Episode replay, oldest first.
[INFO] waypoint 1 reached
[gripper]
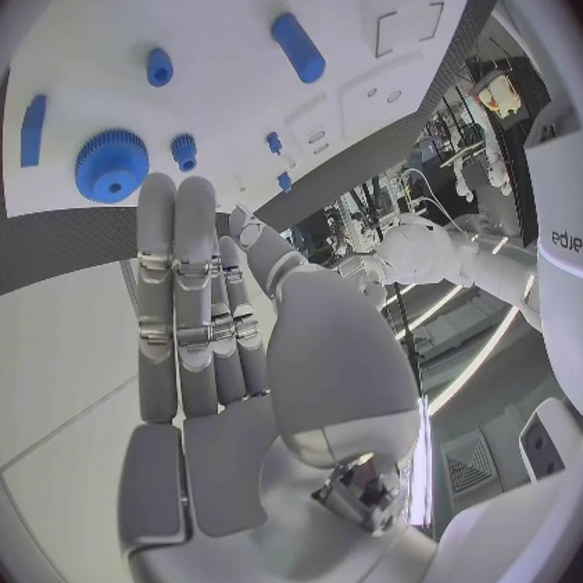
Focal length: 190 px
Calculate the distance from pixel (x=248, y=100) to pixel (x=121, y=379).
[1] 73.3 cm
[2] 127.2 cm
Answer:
2
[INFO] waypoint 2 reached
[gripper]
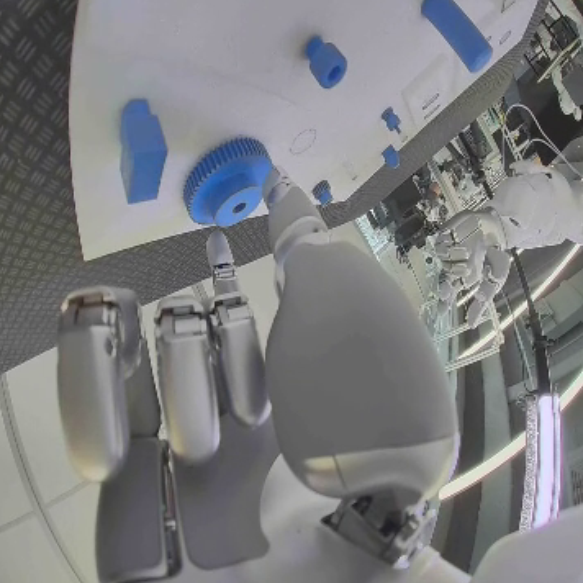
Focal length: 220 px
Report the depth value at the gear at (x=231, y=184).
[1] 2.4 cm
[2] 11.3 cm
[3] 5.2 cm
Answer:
2
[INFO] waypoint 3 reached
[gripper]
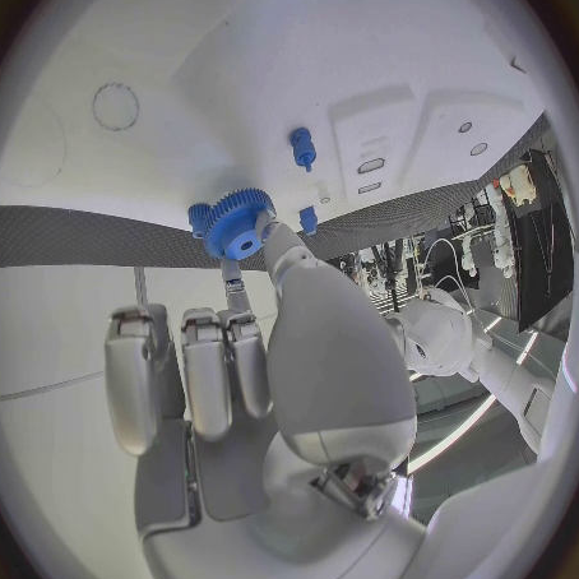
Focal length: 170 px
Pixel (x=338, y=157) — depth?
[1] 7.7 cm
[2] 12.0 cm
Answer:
2
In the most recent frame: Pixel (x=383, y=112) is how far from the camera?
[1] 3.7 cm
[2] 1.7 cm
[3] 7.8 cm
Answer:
3
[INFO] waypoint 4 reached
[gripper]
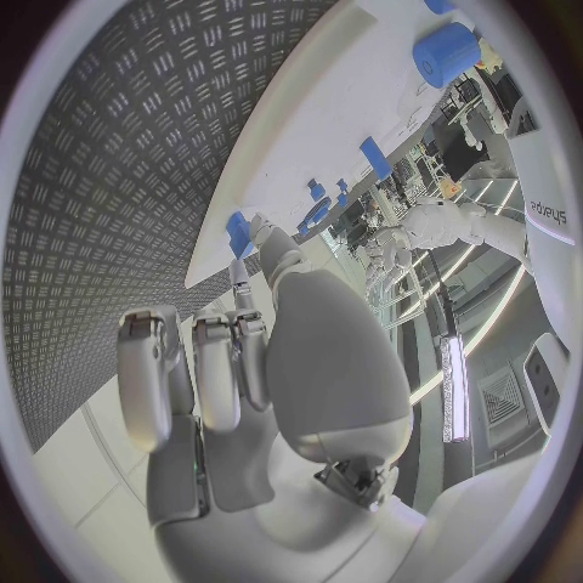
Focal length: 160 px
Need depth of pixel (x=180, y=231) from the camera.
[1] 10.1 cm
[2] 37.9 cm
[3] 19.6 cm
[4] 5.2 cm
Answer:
1
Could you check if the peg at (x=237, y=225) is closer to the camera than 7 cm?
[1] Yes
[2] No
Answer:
2
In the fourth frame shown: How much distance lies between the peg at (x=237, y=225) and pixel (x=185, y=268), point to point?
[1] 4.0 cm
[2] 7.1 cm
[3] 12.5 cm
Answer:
2
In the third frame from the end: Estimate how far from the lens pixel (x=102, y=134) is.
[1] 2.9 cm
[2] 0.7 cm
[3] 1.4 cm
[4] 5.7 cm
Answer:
4
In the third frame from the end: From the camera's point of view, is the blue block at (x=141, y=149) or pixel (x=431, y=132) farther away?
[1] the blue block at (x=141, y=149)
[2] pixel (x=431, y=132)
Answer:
2
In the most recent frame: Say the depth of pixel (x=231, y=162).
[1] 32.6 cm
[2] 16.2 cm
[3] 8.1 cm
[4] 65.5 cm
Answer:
3
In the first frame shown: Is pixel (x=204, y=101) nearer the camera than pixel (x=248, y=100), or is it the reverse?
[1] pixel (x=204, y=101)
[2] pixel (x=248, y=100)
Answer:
1
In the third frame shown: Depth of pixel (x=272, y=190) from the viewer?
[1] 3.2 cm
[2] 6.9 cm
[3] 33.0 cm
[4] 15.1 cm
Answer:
4
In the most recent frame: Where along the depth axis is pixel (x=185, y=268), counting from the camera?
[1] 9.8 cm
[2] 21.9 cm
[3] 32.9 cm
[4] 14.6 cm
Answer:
4
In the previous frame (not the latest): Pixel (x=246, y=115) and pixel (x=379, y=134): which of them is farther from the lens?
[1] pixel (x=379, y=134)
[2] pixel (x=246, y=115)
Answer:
1
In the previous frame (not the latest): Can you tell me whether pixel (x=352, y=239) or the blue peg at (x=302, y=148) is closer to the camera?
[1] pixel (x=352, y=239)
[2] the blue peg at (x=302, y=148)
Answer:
2
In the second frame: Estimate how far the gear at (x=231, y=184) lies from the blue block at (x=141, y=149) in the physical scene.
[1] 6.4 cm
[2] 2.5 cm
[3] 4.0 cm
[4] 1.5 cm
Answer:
1
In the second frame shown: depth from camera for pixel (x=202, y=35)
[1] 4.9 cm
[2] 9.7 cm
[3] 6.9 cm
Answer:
1
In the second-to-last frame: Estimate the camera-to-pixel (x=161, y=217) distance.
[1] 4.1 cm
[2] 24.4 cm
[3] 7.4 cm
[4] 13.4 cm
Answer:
4
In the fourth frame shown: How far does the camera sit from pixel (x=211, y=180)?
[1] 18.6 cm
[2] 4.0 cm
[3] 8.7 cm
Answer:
3
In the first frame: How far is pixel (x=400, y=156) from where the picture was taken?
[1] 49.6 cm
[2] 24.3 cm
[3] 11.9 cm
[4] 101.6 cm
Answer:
1
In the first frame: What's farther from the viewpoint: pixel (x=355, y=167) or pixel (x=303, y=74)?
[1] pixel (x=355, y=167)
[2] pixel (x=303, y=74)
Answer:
1
